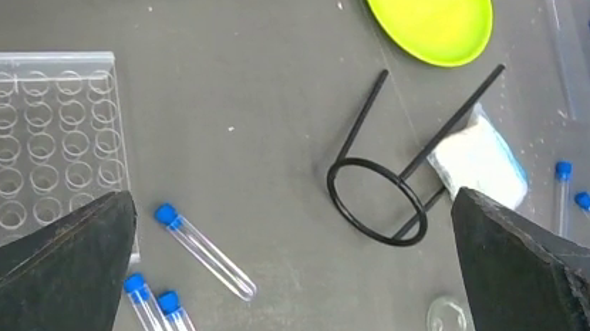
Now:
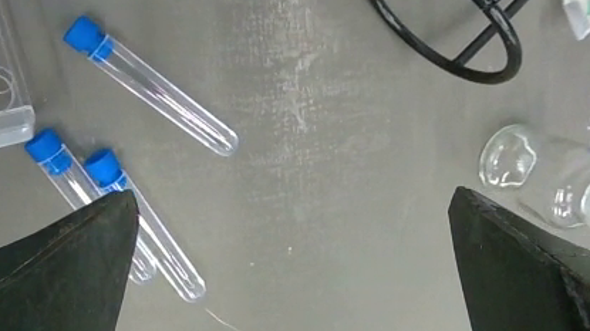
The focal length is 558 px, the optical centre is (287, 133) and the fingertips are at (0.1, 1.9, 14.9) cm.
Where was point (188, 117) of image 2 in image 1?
[224, 271]
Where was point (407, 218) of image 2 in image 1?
out of view
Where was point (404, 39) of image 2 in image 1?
[358, 228]
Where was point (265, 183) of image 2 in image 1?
[273, 328]
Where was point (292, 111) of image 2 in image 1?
[290, 275]
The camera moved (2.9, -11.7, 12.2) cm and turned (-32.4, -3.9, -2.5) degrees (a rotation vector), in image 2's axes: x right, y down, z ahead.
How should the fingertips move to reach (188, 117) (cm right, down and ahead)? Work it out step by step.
Same point in image 1: (224, 271)
Lens distortion: small
Without the rotation = (224, 271) rotated by (32.4, 3.9, 2.5) degrees = (263, -56)
Parallax in y = -56 − 117 = -173 px
Pixels from centre = -56 − 133 = -189 px
Depth = (focal length × move down − pixels from centre × move ahead) / parallax = (558 × (-11.7) − (-189) × 12.2) / (-173) = (-6528.6 − (-2305.8)) / (-173) = -4222.8 / (-173) = 24.4 cm
Right of the camera = (x − centre x) × depth / focal length = (188 − 287) × 24.4 / 558 = -4.3 cm
Down from the camera = (y − centre y) × depth / focal length = (117 − 133) × 24.4 / 558 = -0.7 cm
Offset = (right, down, depth) − fingertips = (-4.3, -0.7, 24.4) − (0.1, 1.9, 14.9) = (-4.4, -2.6, 9.5) cm
Would closing now pinch that exact spot? no
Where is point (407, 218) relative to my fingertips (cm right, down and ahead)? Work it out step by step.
Same point in image 1: out of view, so can't triangulate
Depth by eye ≈ 31.4 cm
Right of the camera = (x − centre x) × depth / focal length = (407 − 287) × 31.4 / 558 = 6.8 cm
Down from the camera = (y − centre y) × depth / focal length = (218 − 133) × 31.4 / 558 = 4.8 cm
Offset = (right, down, depth) − fingertips = (6.8, 4.8, 31.4) − (0.1, 1.9, 14.9) = (6.7, 2.9, 16.5) cm
Would closing now pinch that exact spot? no
